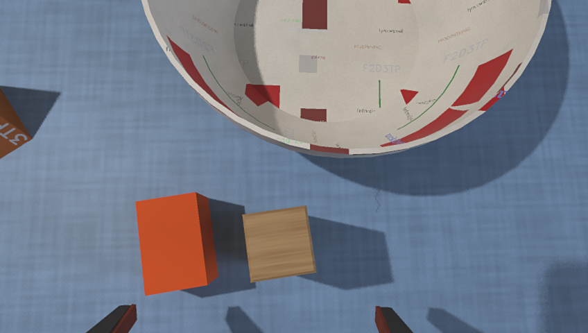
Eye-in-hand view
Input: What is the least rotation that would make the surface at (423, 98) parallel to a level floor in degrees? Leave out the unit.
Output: 55
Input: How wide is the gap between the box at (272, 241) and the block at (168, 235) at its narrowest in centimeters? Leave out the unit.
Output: 1.9
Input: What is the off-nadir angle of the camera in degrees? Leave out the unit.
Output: 10
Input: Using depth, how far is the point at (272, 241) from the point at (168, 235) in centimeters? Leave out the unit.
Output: 5.1
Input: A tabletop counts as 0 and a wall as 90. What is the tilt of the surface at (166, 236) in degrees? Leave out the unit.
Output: 0
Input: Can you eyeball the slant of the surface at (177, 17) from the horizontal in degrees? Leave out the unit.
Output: 68
